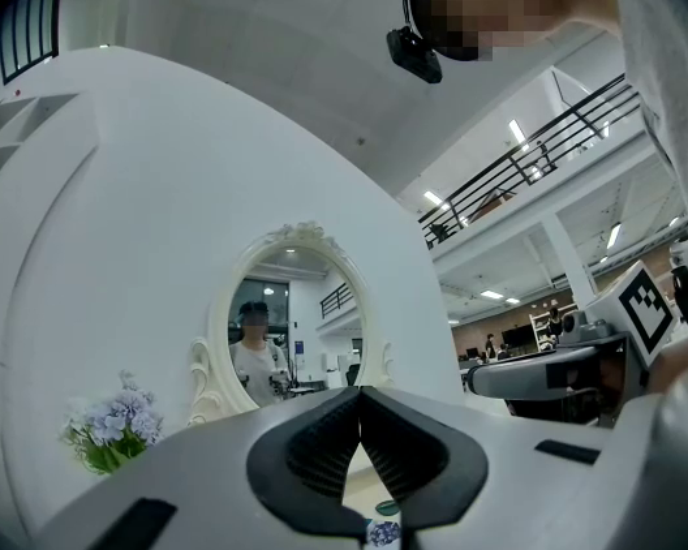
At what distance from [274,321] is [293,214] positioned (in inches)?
15.31

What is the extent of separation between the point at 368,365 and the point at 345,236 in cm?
50.0

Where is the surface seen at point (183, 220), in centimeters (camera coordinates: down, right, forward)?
(-16.6, -47.7, 49.4)

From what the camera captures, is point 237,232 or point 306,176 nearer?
point 237,232

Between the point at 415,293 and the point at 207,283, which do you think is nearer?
the point at 207,283

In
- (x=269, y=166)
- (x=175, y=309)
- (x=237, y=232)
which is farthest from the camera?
(x=269, y=166)

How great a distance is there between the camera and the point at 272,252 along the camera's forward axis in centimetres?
61.7

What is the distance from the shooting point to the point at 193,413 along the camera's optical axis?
0.327 m

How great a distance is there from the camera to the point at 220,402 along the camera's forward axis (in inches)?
14.57

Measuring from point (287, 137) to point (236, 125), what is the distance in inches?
9.73

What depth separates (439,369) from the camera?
31.82 inches

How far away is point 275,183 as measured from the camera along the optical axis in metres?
0.716

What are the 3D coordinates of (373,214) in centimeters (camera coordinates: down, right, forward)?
(-30.8, 14.5, 97.0)

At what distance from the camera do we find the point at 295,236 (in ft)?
2.131

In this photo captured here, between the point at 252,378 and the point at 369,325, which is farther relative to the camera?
the point at 369,325

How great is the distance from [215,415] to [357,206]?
937 millimetres

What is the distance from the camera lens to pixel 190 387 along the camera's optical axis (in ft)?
1.170

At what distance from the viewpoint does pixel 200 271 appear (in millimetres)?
477

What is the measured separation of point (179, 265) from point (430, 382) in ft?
3.289

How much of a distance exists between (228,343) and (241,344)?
35mm

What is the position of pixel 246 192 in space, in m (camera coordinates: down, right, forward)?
(-0.292, -0.339, 0.636)

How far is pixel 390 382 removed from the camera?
1.963 feet

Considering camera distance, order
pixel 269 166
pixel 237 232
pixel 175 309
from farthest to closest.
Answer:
pixel 269 166, pixel 237 232, pixel 175 309
